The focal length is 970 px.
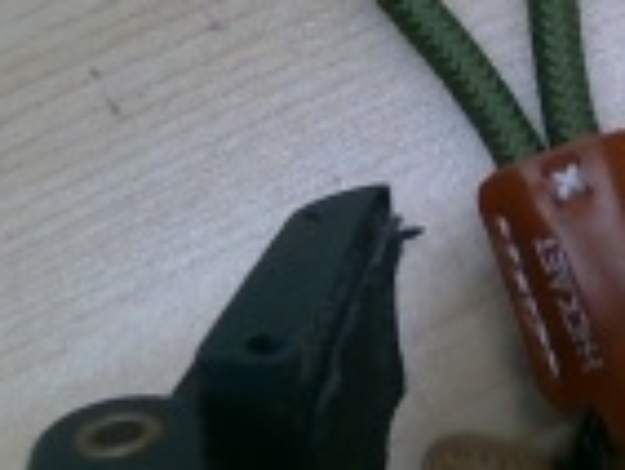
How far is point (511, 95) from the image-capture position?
13.2cm

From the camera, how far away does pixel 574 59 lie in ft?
0.424

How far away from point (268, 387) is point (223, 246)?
74 millimetres

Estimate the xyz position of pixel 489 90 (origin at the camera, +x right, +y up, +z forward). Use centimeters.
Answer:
(2.5, 2.0, 13.1)

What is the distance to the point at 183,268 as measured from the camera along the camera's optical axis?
146 millimetres

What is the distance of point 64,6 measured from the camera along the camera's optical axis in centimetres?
15.2

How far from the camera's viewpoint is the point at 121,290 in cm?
14.8

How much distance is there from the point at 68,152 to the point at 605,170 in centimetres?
7.8

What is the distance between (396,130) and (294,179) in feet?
0.053

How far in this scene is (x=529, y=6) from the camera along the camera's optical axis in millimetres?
133

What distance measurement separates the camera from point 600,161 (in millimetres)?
120

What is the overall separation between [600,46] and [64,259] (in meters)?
0.083

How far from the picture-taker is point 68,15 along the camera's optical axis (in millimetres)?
151

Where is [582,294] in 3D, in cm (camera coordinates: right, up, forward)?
(3.5, -0.8, 12.0)

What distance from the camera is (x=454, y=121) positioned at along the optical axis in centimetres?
13.7

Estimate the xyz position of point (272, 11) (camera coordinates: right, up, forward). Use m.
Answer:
(-0.005, 0.033, 0.144)
